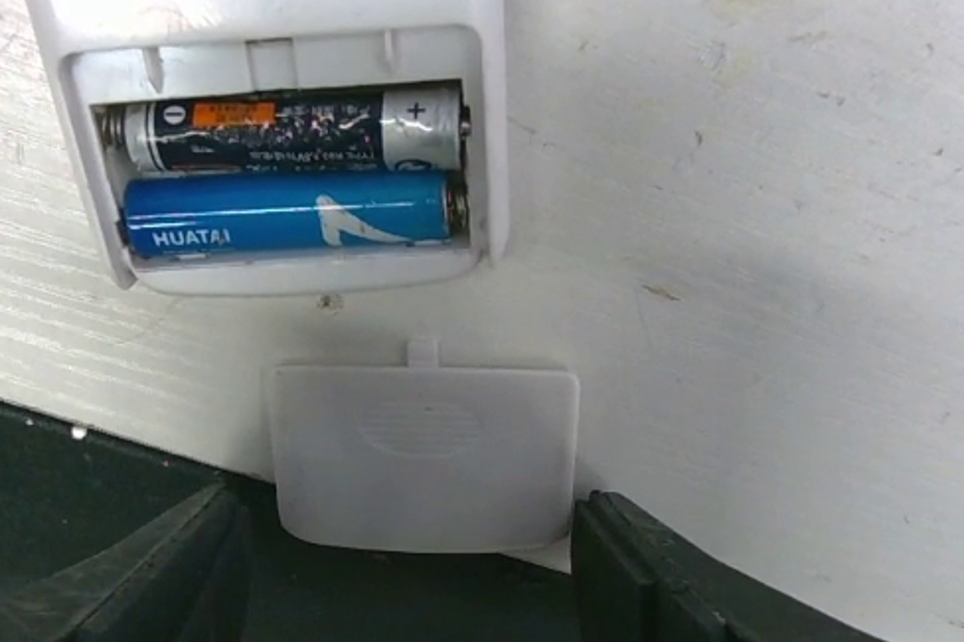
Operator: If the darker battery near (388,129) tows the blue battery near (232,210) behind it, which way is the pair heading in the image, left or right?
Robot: right
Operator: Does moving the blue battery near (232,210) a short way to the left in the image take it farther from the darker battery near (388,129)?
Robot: yes
